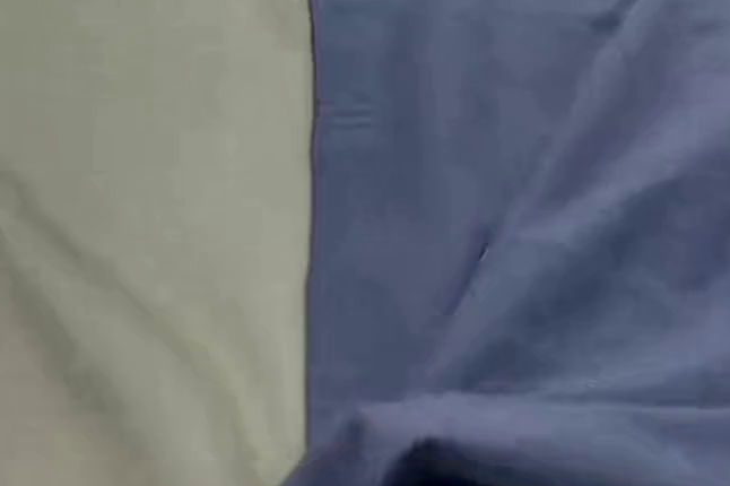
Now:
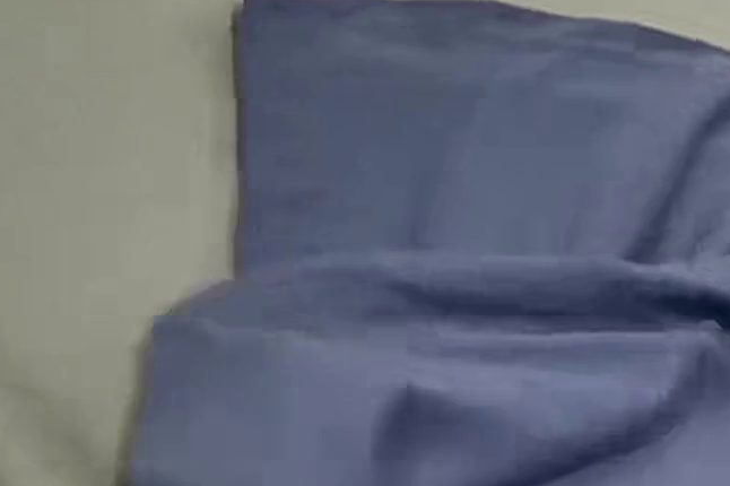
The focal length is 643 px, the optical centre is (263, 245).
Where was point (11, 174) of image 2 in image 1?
[76, 95]
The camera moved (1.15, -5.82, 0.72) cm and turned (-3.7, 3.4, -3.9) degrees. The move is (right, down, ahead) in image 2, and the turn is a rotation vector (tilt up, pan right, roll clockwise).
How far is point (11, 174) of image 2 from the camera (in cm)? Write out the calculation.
Same point in image 1: (76, 95)
Lens distortion: too large to triangulate
Estimated depth ≈ 24.8 cm
